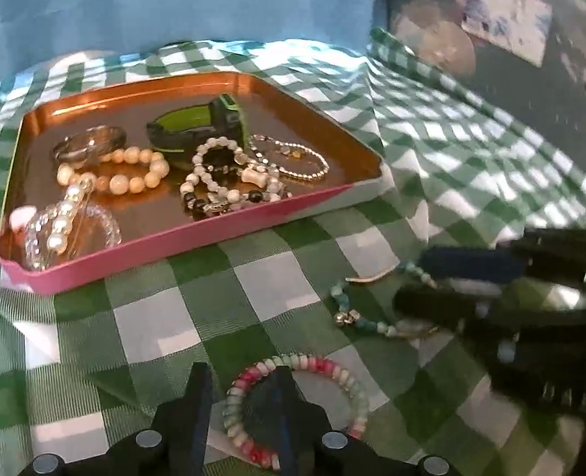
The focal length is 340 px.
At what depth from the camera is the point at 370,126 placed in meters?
0.305

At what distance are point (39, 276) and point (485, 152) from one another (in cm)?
44.9

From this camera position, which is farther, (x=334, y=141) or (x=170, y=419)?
(x=334, y=141)

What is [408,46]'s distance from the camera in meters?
0.576

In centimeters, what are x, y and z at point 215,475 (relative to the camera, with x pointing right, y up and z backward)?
(-2.4, -8.0, -9.2)

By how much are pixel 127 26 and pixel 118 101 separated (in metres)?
0.183

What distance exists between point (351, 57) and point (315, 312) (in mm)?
572

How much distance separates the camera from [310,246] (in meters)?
0.181

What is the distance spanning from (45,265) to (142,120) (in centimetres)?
18.6

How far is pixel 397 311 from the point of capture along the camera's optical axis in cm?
15.7

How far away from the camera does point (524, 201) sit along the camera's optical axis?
0.296 metres

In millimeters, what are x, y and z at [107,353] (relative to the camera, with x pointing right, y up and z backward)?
(-74, -45, -115)

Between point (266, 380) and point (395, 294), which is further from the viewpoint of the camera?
point (395, 294)

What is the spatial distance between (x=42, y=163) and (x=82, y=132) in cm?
4.3

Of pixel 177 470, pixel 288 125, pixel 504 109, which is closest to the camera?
pixel 177 470

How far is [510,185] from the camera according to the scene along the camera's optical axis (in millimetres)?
312

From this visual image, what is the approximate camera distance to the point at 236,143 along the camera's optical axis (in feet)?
0.702

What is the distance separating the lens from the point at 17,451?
75 millimetres

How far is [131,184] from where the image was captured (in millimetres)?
188

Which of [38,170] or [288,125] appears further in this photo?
[288,125]

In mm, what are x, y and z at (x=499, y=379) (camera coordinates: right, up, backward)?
(70, -42, -90)

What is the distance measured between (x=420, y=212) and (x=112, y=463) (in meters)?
0.221

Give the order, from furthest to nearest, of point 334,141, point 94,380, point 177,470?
point 334,141 → point 94,380 → point 177,470
